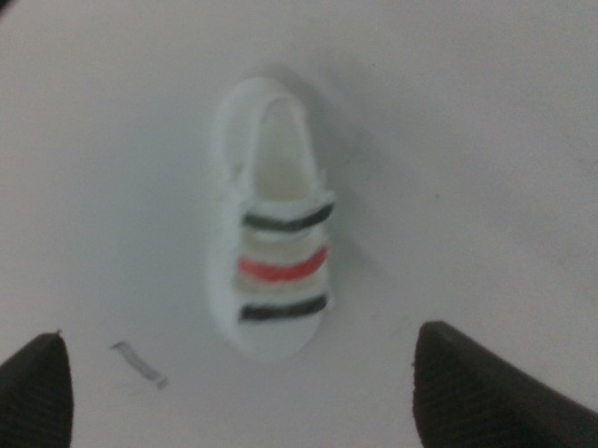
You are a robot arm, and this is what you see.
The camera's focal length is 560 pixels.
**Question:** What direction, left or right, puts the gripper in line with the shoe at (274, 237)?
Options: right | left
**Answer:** right

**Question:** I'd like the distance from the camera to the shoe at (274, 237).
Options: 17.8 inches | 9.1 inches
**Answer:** 9.1 inches

